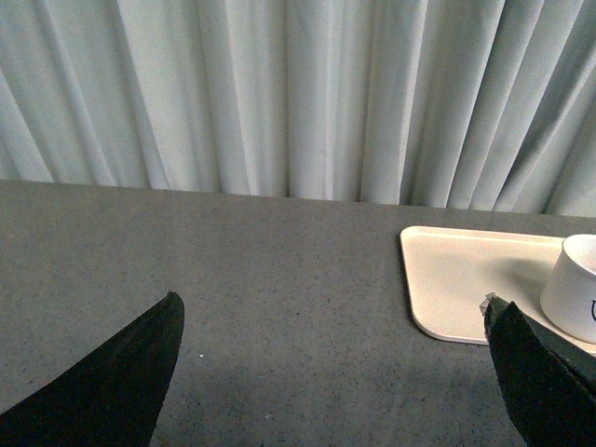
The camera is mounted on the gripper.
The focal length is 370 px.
**How far forward must the end effector still travel before its fingertips draw level with the mug (m)? Just the number.**
0.219

**how much left or right till im lined up with the mug
(Unit: m) Just the number. Positive means right.**
0.274

